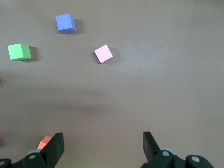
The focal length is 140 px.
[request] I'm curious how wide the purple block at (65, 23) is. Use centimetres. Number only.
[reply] 7.7
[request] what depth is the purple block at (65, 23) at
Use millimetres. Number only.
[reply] 572
